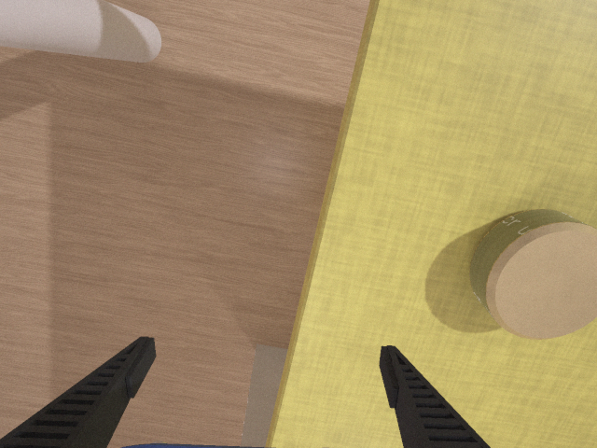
As the crow flies, the can at (537, 273) to the spot at pixel (176, 419) is 1203 mm.
As for the spot at pixel (56, 263) and the spot at pixel (526, 306), the farther away is the spot at pixel (56, 263).
Measured point to point, the spot at pixel (54, 157) and the spot at pixel (496, 417) are 992 mm apart.
The actual distance between the spot at pixel (56, 263) and the spot at pixel (526, 306) is close to 1077 mm.
The z-distance from the camera to the can at (537, 273) is 250 mm.
The camera's distance to the spot at pixel (508, 126) comes out to 254 mm.
In this photo, of the spot at pixel (176, 419) and the spot at pixel (496, 417), the one closer to the camera is the spot at pixel (496, 417).
Taking depth into account, the spot at pixel (508, 126) and the spot at pixel (339, 189) are 115 mm apart.
